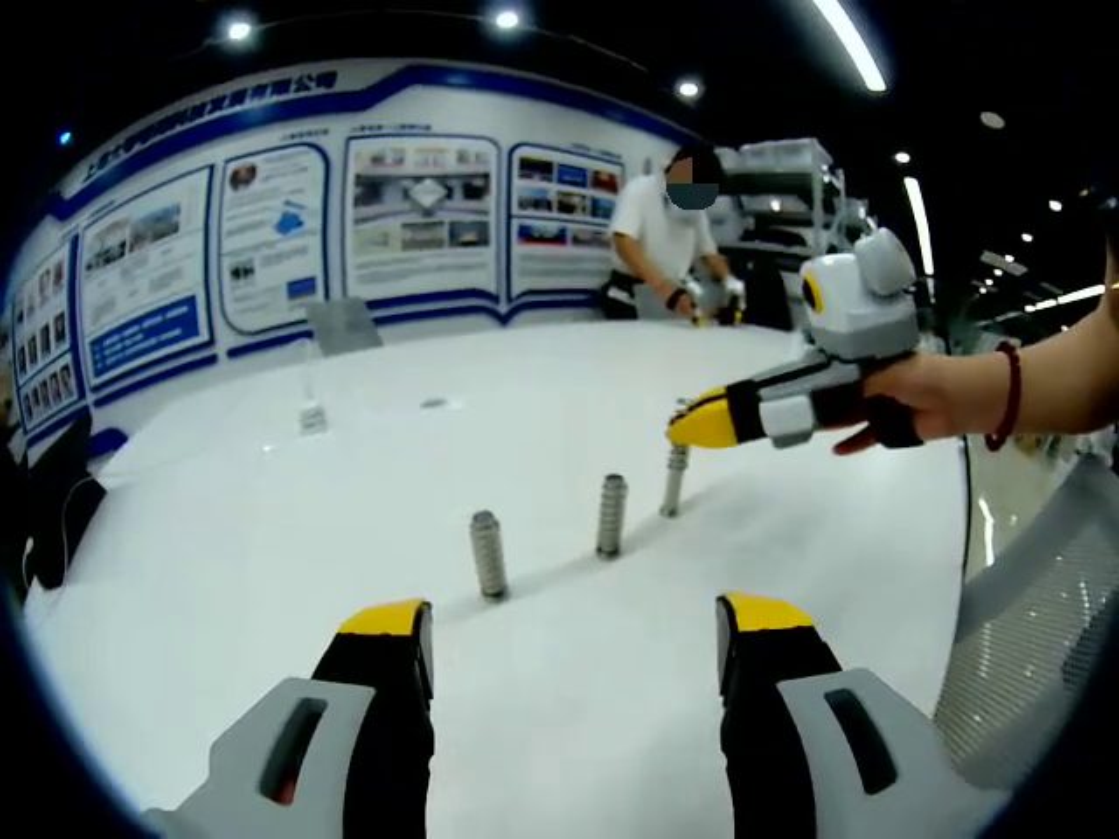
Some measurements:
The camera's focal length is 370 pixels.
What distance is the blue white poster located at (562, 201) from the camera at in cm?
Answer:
219.9 centimeters
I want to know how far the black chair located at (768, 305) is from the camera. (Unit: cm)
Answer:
205.9 centimeters
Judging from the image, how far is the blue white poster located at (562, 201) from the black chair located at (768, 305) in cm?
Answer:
154.1 centimeters
